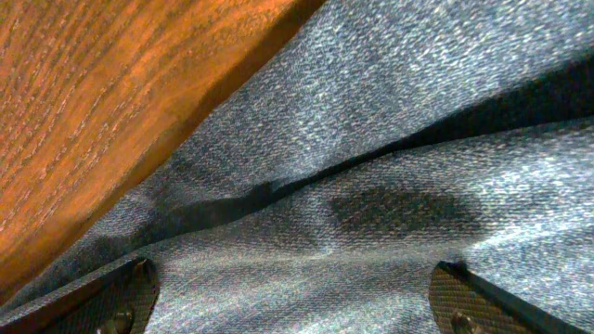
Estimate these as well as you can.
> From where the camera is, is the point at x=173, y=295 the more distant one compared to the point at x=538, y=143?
Yes.
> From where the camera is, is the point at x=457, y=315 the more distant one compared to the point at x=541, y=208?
Yes.
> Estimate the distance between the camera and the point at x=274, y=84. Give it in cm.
About 6.3 cm.
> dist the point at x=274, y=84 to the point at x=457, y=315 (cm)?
About 7.9 cm.
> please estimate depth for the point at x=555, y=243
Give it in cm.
About 6.9 cm.
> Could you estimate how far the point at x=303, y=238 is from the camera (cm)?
About 7.6 cm.
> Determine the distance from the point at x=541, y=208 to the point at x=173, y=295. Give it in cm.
About 10.6 cm.
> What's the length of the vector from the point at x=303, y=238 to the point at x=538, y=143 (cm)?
About 5.2 cm.
